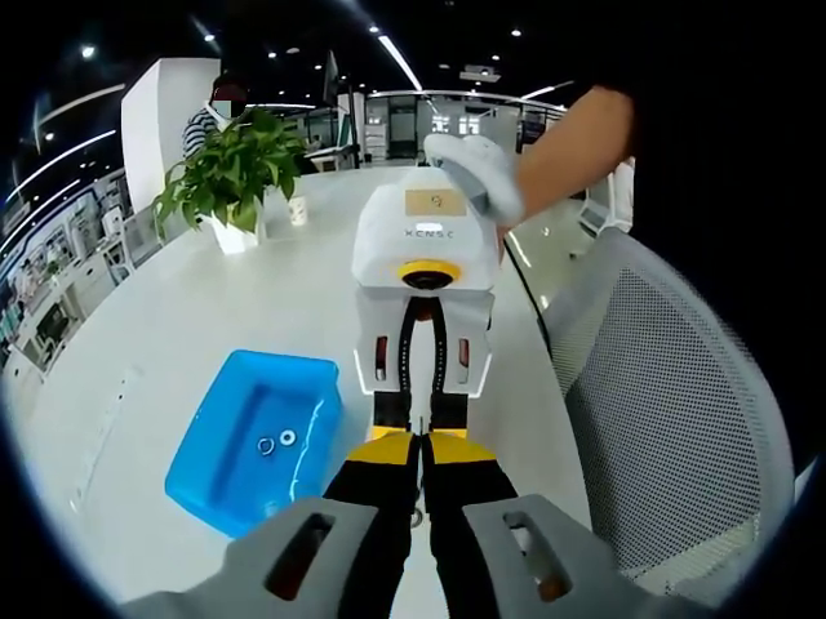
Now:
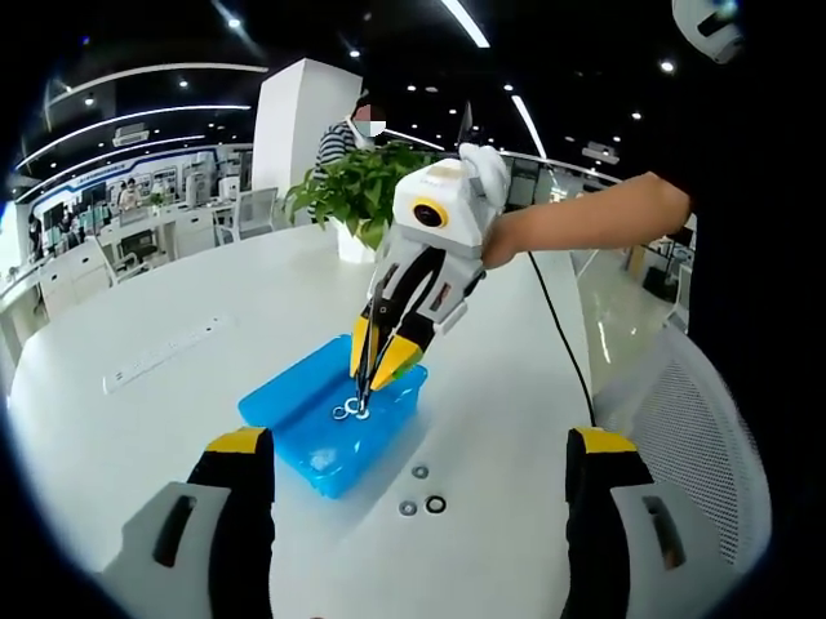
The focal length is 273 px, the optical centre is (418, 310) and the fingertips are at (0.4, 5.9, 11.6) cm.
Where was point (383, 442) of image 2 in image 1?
[319, 469]
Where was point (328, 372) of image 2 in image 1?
[239, 399]
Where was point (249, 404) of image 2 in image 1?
[175, 477]
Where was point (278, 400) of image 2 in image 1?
[201, 458]
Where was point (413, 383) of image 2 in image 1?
[326, 384]
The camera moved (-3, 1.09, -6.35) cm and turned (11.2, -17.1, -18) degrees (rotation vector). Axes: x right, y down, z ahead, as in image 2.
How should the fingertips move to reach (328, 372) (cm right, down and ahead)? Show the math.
Match in image 1: (239, 399)
Lens distortion: significant, but it mostly cancels in the depth
Corrected for the turn = (239, 399) rotated by (-11.2, 17.1, 18) degrees = (307, 399)
Shift in y = 399 - 372 = 27 px
Pixels from centre = 399 - 310 = 89 px
Depth = (focal length * move down - pixels from centre * move ahead) / shift = (273 * 1.09 - 89 * (-6.35)) / 27 = (297.57 - (-565.15)) / 27 = 862.72 / 27 = 32.0 cm
Right of the camera ≈ -11.1 cm
Down from the camera ≈ 7.6 cm
Offset = (right, down, depth) - fingertips = (-11.1, 7.6, 32.0) - (0.4, 5.9, 11.6) = (-11.5, 1.7, 20.4) cm
Would closing now pinch that exact spot? no
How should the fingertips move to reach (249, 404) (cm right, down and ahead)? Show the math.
Match in image 1: (175, 477)
Lens distortion: too large to triangulate
Depth by eye ≈ 21.2 cm
Right of the camera ≈ -16.0 cm
Down from the camera ≈ 8.9 cm
Offset = (right, down, depth) - fingertips = (-16.0, 8.9, 21.2) - (0.4, 5.9, 11.6) = (-16.4, 3.0, 9.6) cm
Would closing now pinch that exact spot? no
